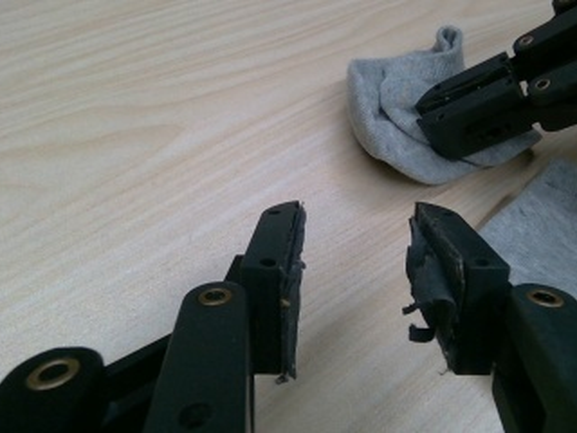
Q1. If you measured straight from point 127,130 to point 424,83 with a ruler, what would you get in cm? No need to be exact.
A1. 13 cm.

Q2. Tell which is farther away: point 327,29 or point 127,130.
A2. Point 327,29.

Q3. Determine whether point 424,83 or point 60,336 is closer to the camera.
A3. Point 60,336.

